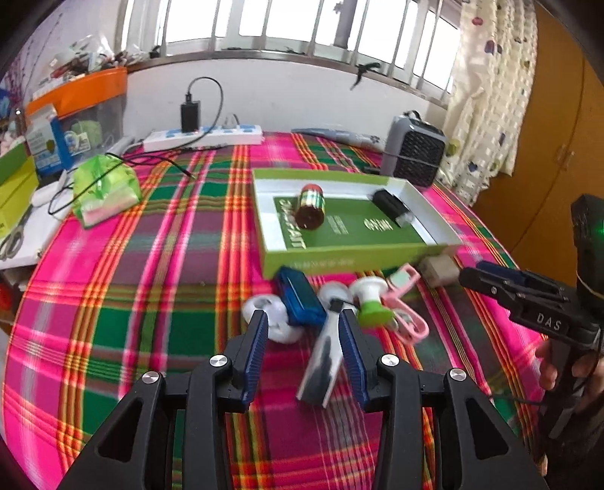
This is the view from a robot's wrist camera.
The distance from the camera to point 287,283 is 171 mm.
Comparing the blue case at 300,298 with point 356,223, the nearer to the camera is the blue case at 300,298.
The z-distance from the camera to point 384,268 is 230 mm.
